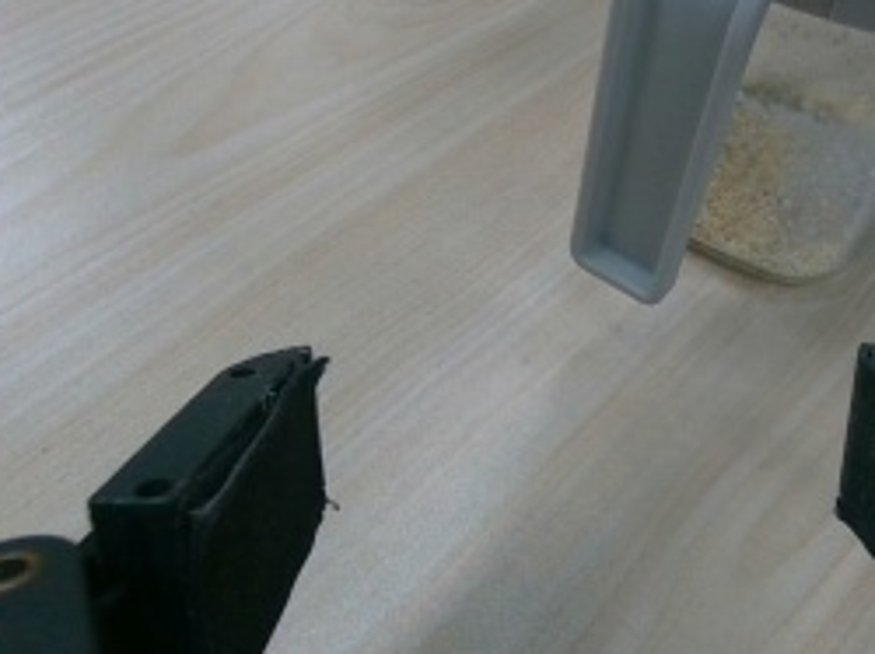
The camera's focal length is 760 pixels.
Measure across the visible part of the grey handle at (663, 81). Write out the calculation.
Actual size ≈ 2.2 cm
Endpoints: (602, 56), (729, 108)
Size in pixels = sqrt((729 - 602)^2 + (108 - 56)^2) = 137 px
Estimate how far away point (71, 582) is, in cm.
6.1
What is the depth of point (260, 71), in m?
0.224
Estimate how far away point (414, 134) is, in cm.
21.0
